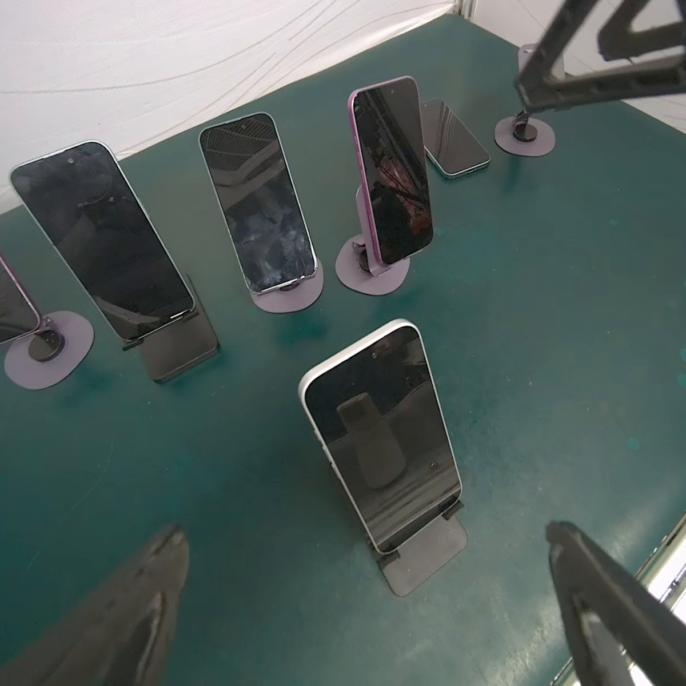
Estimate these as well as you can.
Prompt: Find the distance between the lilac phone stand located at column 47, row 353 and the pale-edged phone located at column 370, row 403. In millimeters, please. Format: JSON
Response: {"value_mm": 376}

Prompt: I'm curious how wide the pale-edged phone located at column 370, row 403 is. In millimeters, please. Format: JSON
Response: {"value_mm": 72}

